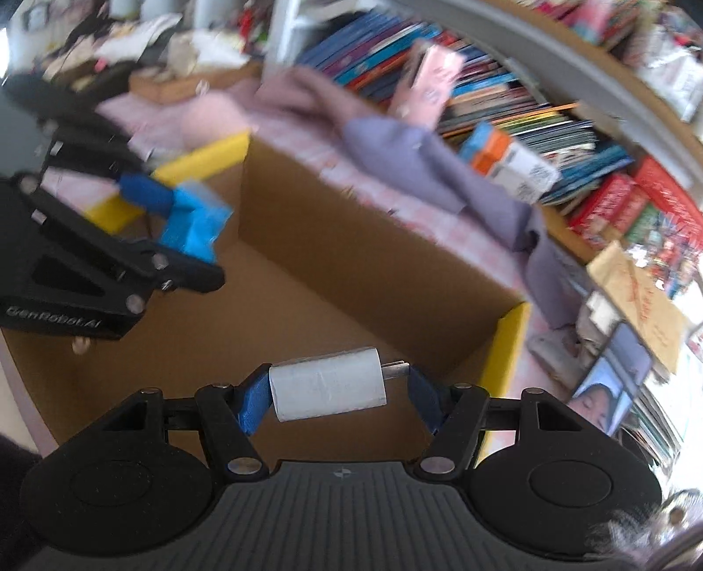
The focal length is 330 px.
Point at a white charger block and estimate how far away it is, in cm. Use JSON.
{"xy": [345, 381], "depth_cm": 12.7}
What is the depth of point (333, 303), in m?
0.287
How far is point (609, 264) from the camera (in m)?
0.309
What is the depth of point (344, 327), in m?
0.279
